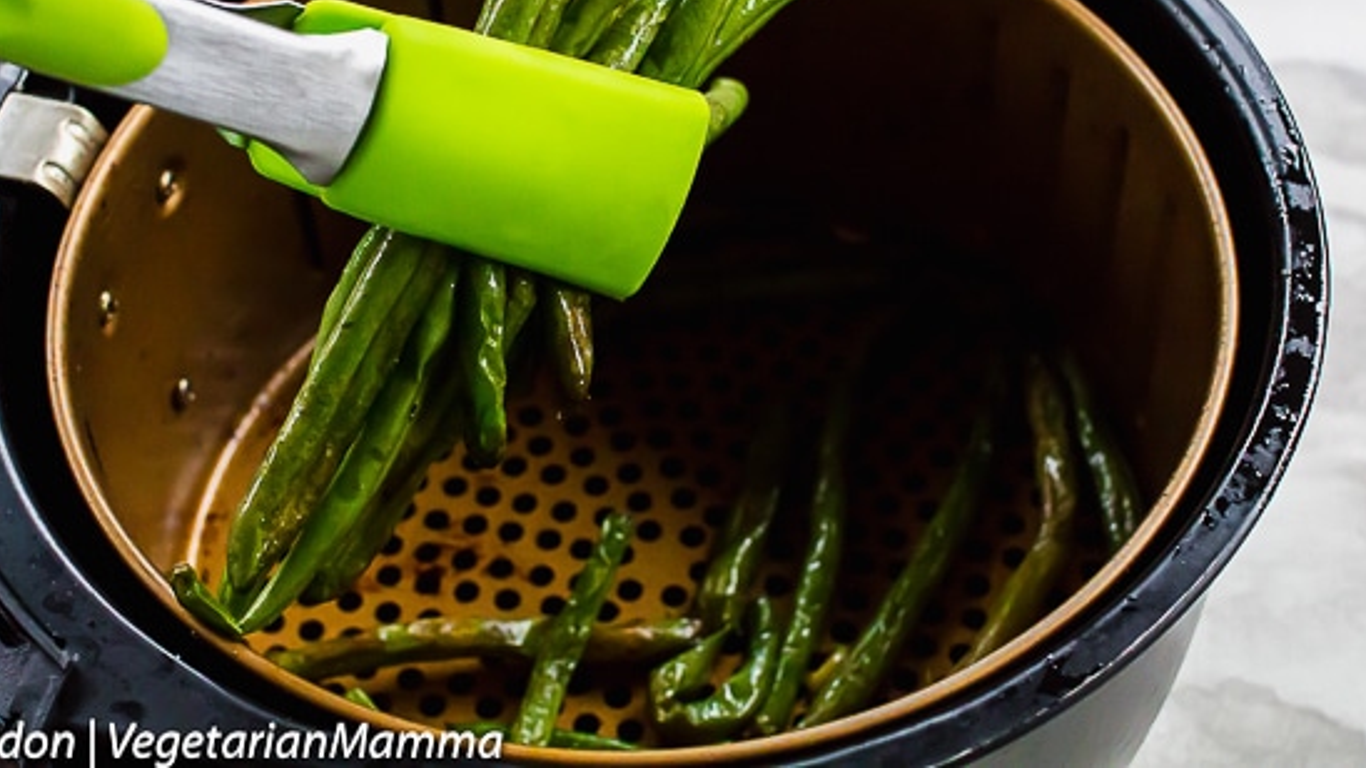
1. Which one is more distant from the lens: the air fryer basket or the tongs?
the air fryer basket
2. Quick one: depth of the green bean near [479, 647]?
46.8cm
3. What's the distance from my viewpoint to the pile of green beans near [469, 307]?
42.1cm
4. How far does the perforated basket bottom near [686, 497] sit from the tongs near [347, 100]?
14.0cm
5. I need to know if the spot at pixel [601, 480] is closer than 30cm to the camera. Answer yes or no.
no
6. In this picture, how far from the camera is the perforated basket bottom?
50.4cm
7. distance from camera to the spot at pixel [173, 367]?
49.6cm
